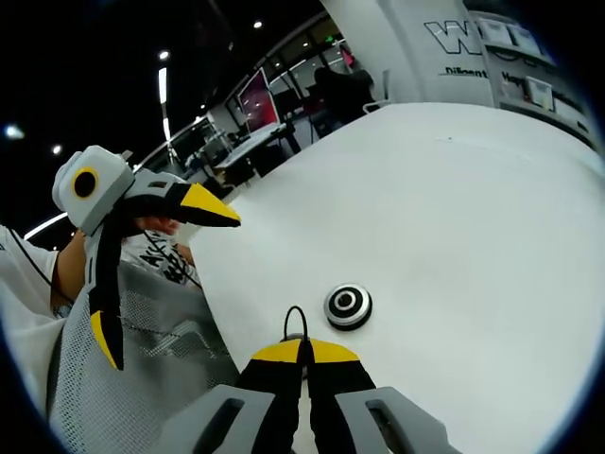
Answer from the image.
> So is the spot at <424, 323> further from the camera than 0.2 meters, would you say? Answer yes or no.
no
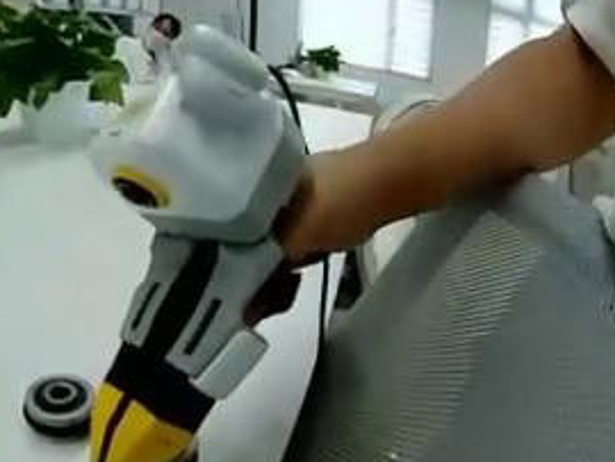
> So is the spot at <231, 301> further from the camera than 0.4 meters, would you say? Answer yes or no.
no
